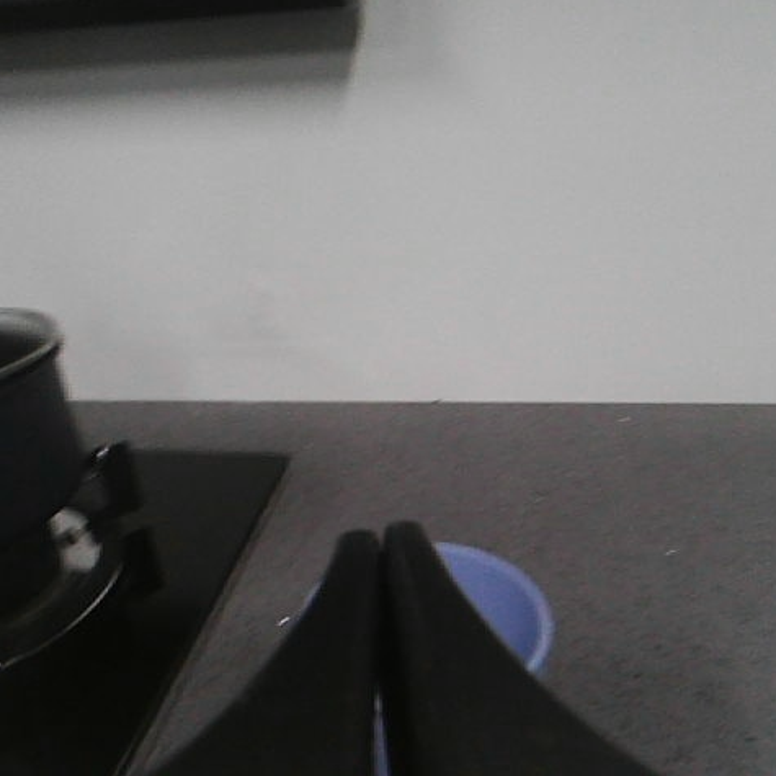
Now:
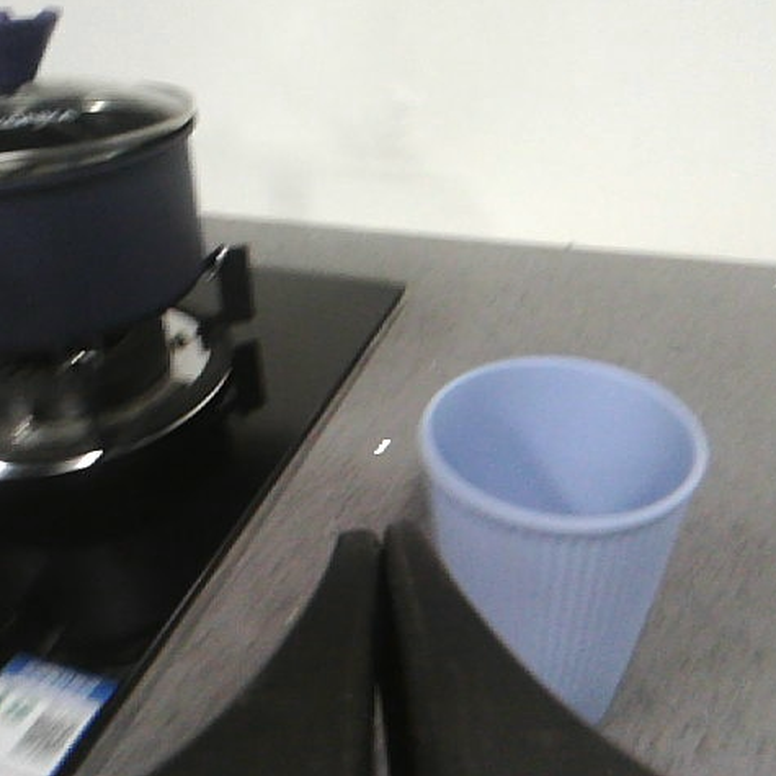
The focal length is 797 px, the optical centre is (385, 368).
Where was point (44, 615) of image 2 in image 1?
out of view
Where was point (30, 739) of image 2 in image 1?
out of view
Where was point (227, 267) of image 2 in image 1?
[110, 464]
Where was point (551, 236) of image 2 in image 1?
[421, 393]
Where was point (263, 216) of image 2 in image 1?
[144, 398]
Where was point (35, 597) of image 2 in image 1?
out of view
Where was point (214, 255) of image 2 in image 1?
[95, 453]
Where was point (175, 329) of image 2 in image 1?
[63, 527]
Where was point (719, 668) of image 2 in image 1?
out of view
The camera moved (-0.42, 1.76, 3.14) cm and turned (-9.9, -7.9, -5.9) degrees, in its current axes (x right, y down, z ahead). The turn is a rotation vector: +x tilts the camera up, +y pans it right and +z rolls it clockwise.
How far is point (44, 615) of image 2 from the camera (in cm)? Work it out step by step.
In image 1: out of view, so can't triangulate
Estimated depth ≈ 32.2 cm
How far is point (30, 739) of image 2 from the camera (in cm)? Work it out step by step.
In image 1: out of view, so can't triangulate
Estimated depth ≈ 27.2 cm
